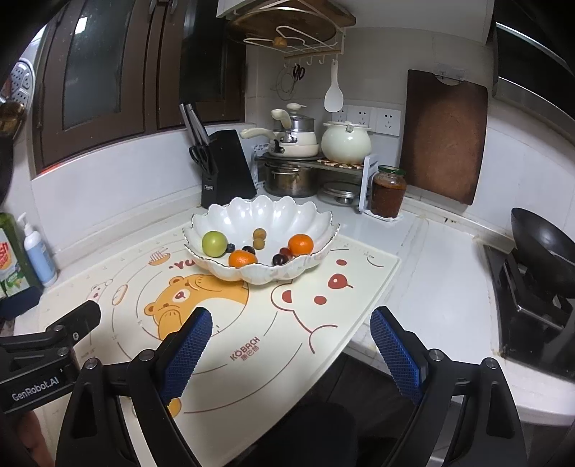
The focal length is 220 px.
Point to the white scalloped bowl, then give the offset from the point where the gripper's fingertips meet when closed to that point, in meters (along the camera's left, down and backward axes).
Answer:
(305, 214), offset (-0.031, -0.108, -0.364)

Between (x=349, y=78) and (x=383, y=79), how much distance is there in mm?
124

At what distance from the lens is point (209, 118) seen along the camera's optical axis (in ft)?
2.14

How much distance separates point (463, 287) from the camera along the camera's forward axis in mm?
348

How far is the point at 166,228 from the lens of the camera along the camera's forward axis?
0.53 meters

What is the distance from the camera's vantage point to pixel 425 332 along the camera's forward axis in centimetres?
26.9

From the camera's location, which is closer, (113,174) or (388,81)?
(113,174)

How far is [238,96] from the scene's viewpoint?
696 mm

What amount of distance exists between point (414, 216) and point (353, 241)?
1.081ft

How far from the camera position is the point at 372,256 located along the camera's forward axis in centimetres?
43.9

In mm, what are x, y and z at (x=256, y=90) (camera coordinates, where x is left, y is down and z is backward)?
(131, -590, -675)

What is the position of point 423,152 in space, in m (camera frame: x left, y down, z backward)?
(-0.415, -0.296, -0.554)

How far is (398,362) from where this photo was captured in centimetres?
7.4

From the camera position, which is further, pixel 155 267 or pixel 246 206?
pixel 246 206

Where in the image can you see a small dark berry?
(231,247)

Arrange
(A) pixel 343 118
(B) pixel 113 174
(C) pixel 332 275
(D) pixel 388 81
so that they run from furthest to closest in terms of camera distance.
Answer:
(A) pixel 343 118
(D) pixel 388 81
(B) pixel 113 174
(C) pixel 332 275

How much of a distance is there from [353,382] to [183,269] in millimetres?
374

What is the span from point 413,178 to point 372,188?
0.536 ft

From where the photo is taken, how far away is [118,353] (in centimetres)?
21.1
